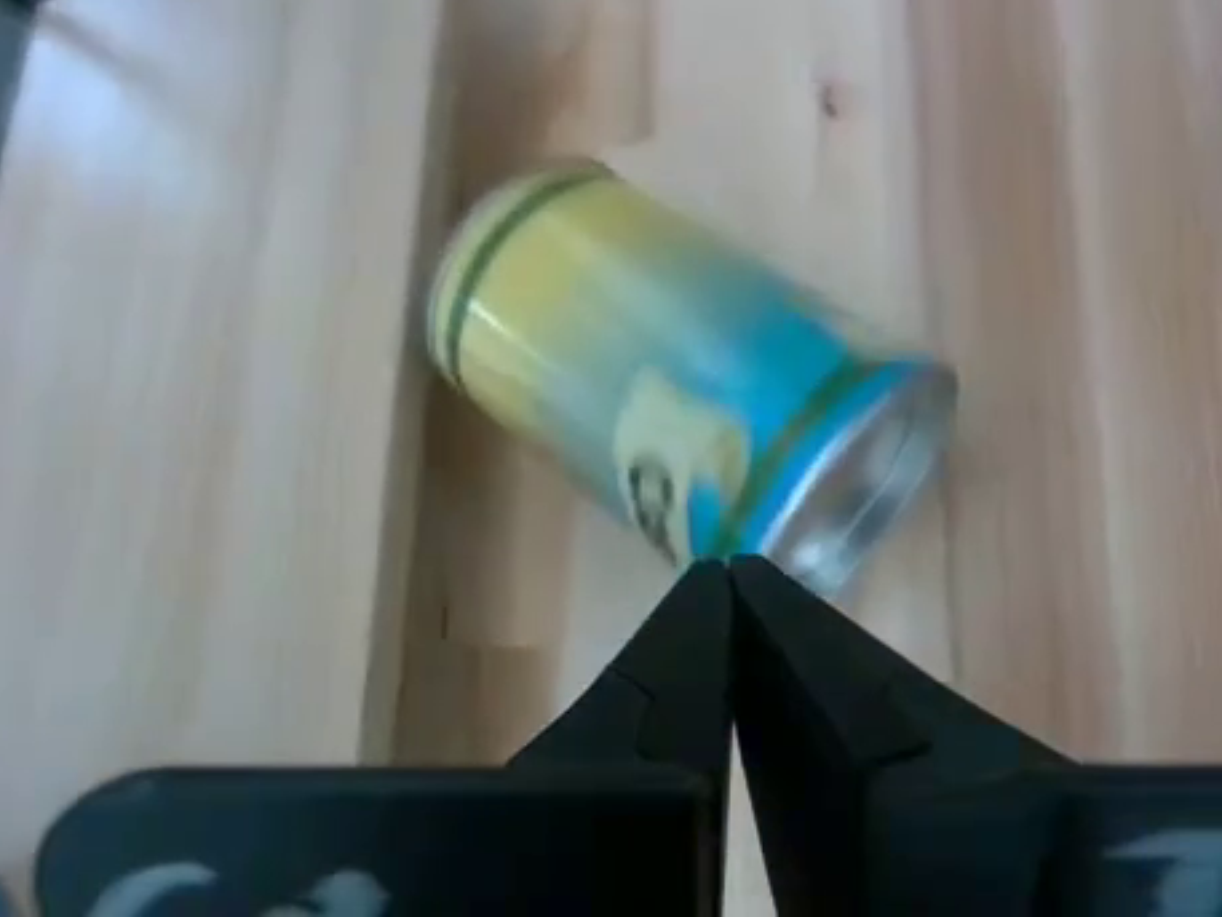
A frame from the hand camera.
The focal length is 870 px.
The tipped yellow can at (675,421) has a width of 6 cm.
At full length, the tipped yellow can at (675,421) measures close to 12 cm.
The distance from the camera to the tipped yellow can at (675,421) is 17 cm.
